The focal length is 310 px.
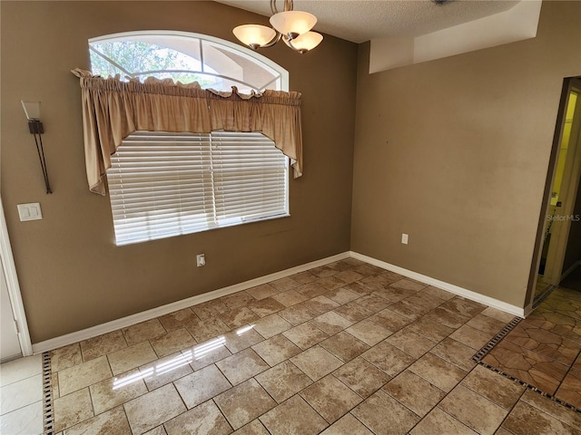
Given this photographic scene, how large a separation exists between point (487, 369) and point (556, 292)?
75.3 inches

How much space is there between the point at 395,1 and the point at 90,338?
3931 mm

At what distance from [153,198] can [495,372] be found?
3063 millimetres

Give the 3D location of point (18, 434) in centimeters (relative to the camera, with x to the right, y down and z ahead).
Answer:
(-157, 125, 178)

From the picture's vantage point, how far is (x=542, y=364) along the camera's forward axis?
231cm

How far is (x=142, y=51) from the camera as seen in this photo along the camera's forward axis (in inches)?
104

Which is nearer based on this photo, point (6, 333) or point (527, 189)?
point (6, 333)

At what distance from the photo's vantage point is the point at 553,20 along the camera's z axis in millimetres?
2461

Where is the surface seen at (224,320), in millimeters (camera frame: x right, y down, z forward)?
(-620, 971, 2910)

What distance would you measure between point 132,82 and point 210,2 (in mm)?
1071

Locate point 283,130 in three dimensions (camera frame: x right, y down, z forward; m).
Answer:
(-0.08, -0.96, 3.41)

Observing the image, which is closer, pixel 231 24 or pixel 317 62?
pixel 231 24

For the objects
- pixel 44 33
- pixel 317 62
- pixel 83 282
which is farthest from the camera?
pixel 317 62

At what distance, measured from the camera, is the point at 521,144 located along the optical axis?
2.77 metres

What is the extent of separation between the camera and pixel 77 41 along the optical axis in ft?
7.48

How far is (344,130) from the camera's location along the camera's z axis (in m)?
4.07

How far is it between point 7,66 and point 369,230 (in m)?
3.89

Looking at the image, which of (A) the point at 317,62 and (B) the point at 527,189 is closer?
(B) the point at 527,189

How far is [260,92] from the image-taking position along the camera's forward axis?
3211mm

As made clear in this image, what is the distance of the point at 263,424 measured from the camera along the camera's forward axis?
1823mm

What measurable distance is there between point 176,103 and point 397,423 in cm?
287

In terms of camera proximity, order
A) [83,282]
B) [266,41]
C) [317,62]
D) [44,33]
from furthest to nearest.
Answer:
[317,62] → [83,282] → [44,33] → [266,41]

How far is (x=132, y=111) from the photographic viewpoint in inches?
98.0
